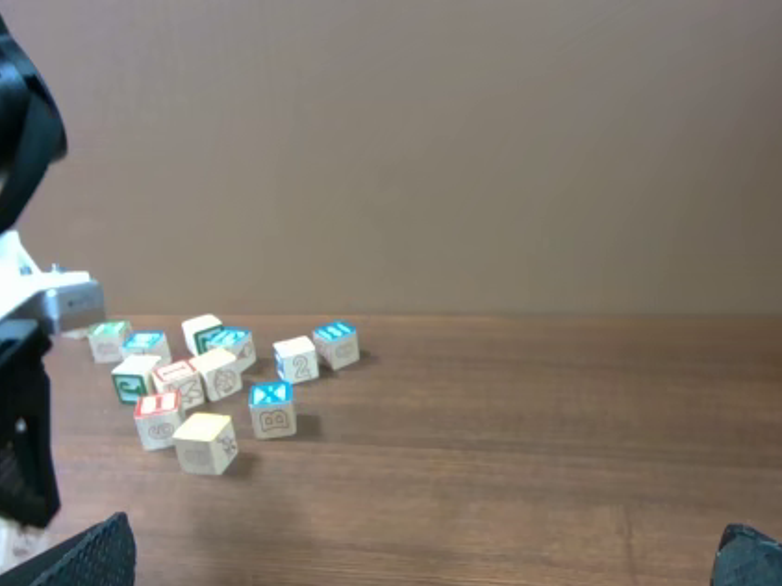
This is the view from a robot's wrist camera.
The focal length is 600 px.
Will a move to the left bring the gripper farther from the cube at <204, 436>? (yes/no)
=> no
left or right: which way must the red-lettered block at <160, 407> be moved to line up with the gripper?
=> right
